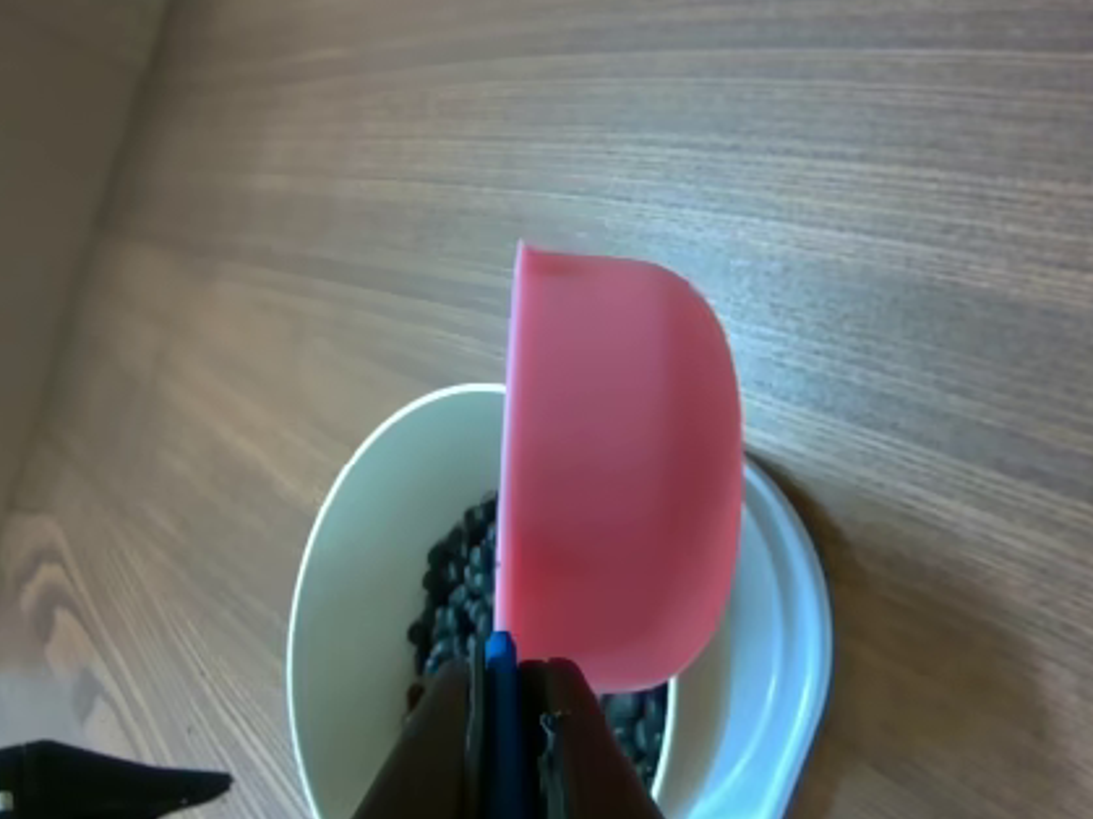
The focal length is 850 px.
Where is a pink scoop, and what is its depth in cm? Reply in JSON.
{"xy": [622, 408], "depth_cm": 12.1}
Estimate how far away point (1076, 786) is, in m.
0.228
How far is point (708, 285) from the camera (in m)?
0.342
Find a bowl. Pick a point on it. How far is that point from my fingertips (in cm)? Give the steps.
Where the fingertips would meet: at (511, 700), depth ≈ 9.5 cm
Bowl: at (421, 473), depth ≈ 31.6 cm
Forward = object depth - fingertip depth = 31.6 - 9.5 = 22.1 cm
Right of the fingertips ≈ -3.4 cm
Down from the fingertips ≈ -0.4 cm
Total distance = sqrt(forward^2 + right^2 + down^2) = sqrt(22.1^2 + (-3.4)^2 + (-0.4)^2) = 22.4 cm
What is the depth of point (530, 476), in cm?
11.7
